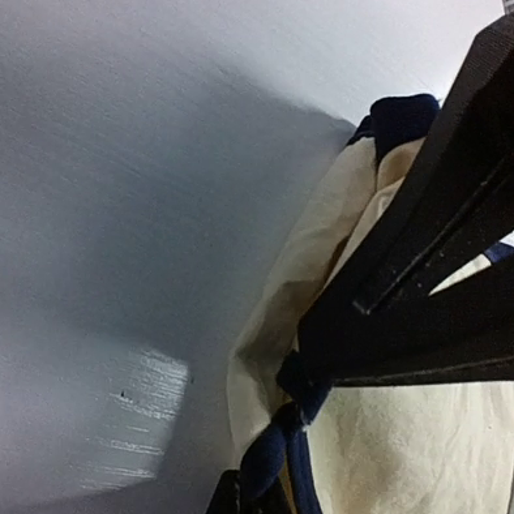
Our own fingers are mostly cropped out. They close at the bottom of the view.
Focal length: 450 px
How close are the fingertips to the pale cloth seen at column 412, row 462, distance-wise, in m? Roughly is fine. Around 0.05 meters.
